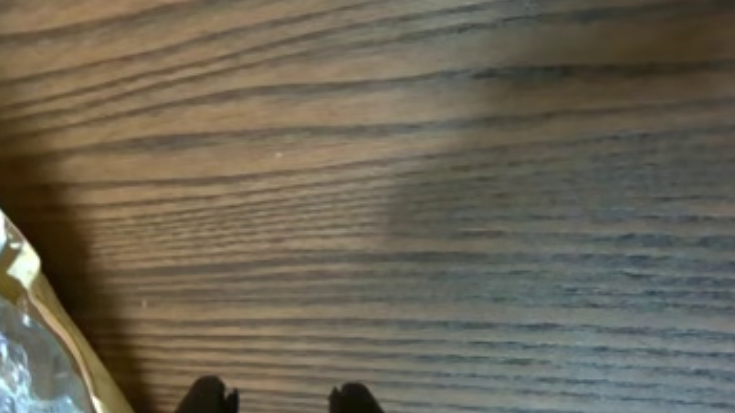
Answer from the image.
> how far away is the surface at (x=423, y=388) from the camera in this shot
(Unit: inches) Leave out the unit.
6.4
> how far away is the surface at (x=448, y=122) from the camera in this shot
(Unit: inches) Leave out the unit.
5.5
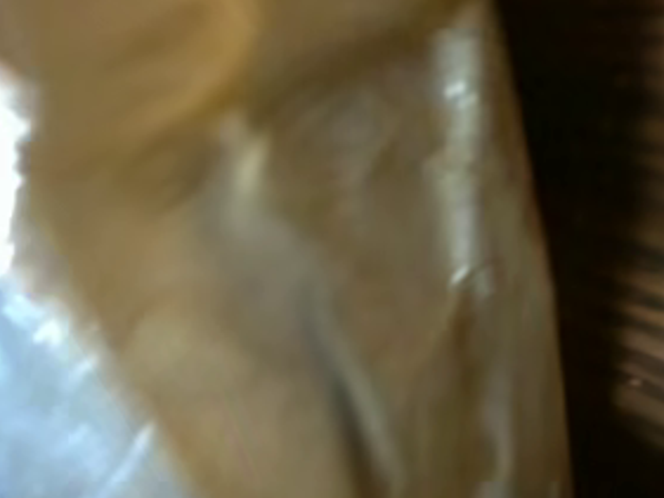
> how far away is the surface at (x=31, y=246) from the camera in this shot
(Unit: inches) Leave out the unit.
2.6
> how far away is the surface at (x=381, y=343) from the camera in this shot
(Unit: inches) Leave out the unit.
2.7
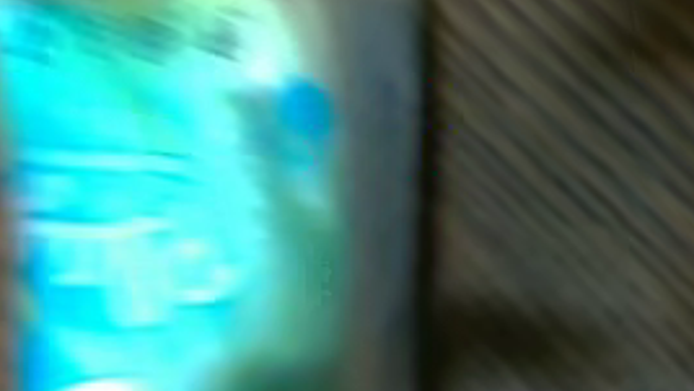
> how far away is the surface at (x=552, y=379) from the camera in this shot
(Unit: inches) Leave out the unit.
4.4
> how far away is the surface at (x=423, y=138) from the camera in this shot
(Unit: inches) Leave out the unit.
4.6
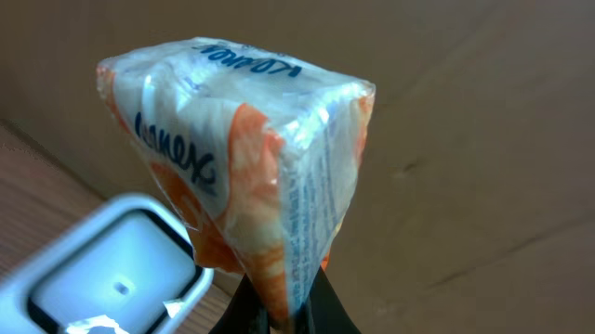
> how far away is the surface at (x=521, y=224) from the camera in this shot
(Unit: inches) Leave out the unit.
8.3
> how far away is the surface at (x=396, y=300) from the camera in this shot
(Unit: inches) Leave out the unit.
10.9
